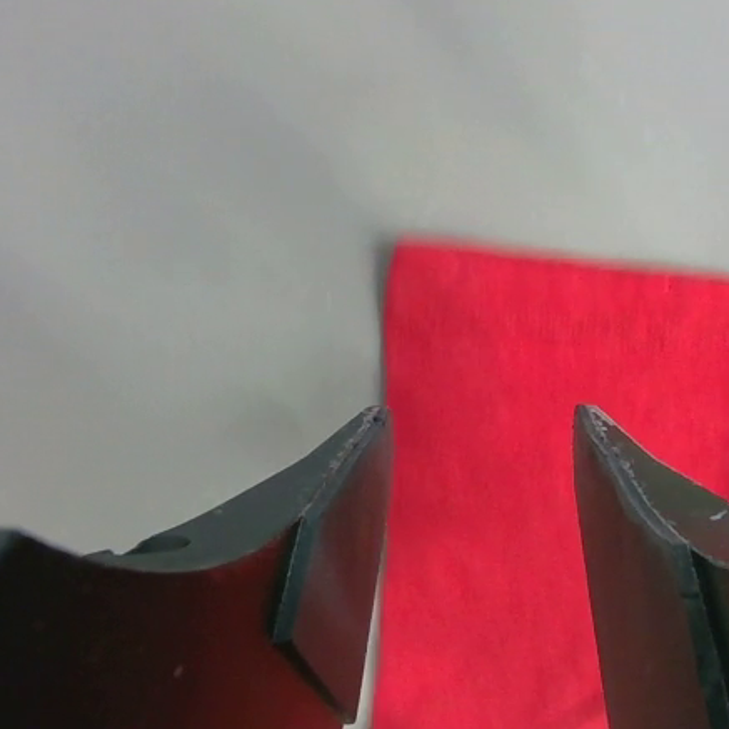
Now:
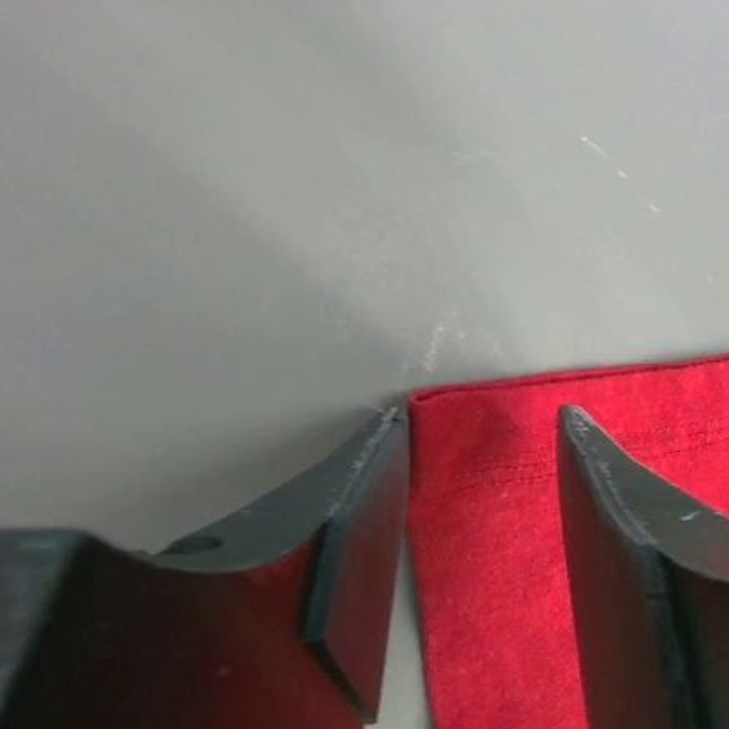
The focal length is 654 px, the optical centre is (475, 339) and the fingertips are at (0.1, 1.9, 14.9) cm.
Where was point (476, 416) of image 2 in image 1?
[450, 278]
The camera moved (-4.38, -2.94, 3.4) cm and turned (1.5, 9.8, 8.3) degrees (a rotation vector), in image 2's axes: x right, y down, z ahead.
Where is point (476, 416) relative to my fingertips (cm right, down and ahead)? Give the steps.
Match in image 1: (450, 278)
Lens distortion: small
Without the rotation = (450, 278) rotated by (-1.5, -9.8, -8.3) degrees = (329, 307)
Disparity in x = 329 - 476 = -147 px
Pixels from centre = 329 - 475 = -146 px
Depth = (focal length * move right - pixels from centre * move ahead) / disparity = (654 * (-4.38) - (-146) * 3.4) / (-147) = (-2864.52 - (-496.4)) / (-147) = -2368.12 / (-147) = 16.1 cm
Right of the camera = (x - centre x) * depth / focal length = (476 - 475) * 16.1 / 654 = 0.0 cm
Down from the camera = (y - centre y) * depth / focal length = (416 - 339) * 16.1 / 654 = 1.9 cm
From the fingertips = (right, down, depth) - fingertips = (0.0, 1.9, 16.1) - (0.1, 1.9, 14.9) = (-0.1, 0.0, 1.2) cm
Would the fingertips close on that exact spot? maybe
